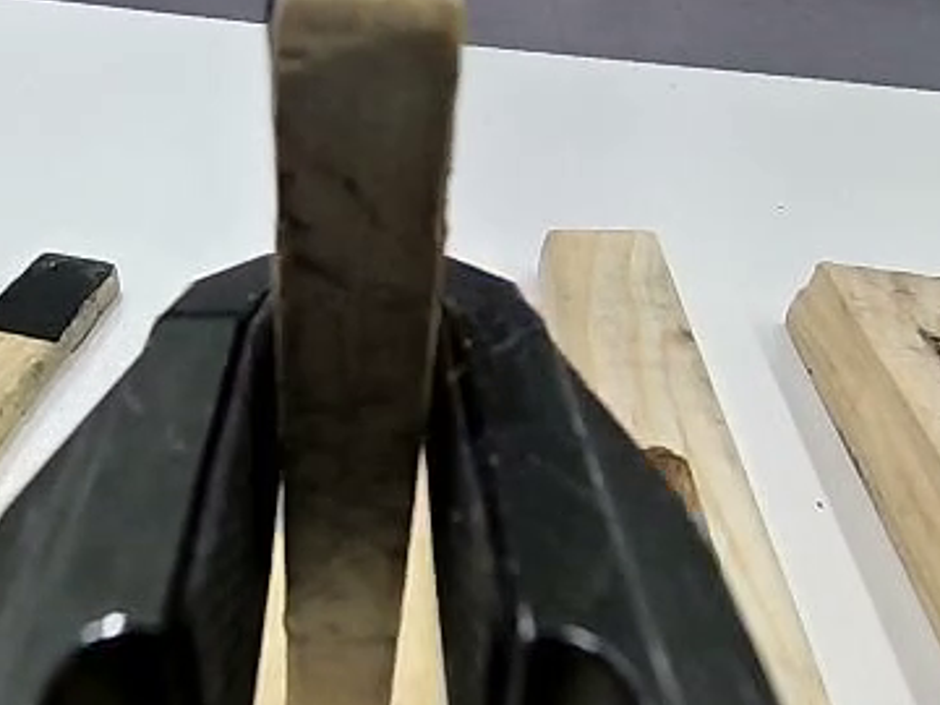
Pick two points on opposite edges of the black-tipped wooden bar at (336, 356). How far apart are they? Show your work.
True size ≈ 1.3 cm
Edges: (278, 356), (434, 356)
Size in pixels = 434 - 278 = 156 px
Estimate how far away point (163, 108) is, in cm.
35.4
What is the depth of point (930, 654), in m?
0.163
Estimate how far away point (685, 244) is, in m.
0.290
